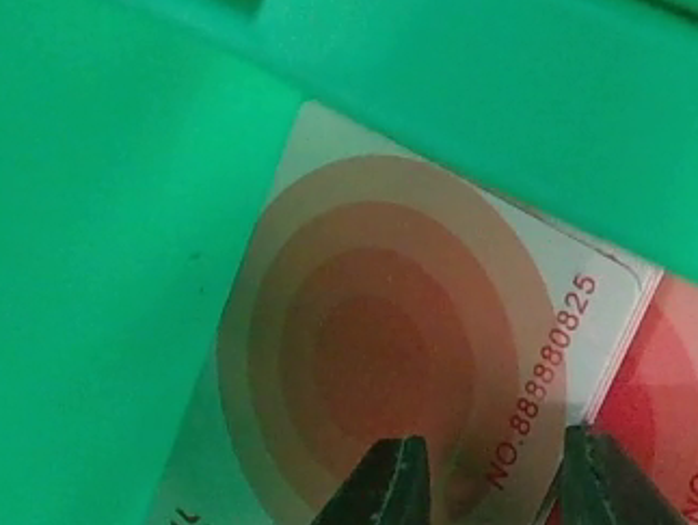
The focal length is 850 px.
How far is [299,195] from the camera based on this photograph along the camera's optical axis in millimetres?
113

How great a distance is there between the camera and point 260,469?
123 mm

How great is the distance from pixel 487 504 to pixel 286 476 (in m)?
0.029

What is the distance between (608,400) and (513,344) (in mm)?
13

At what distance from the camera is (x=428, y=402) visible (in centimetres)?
10.9

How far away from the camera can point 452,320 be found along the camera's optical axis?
105 mm

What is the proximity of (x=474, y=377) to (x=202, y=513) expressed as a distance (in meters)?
0.048

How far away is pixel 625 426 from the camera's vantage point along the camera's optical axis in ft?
0.320

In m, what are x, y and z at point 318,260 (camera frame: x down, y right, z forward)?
(0.000, -0.004, 0.112)

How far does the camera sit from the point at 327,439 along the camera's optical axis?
4.62 inches

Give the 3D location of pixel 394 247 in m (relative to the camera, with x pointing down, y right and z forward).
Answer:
(-0.002, 0.006, 0.107)

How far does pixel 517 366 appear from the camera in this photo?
0.102 m

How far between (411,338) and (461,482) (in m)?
0.019

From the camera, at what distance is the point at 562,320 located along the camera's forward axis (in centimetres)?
9.8

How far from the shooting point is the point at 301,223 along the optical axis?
4.46 inches

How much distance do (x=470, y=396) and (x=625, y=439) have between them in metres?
0.019

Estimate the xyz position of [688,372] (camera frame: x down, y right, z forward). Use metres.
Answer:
(0.013, 0.038, 0.093)
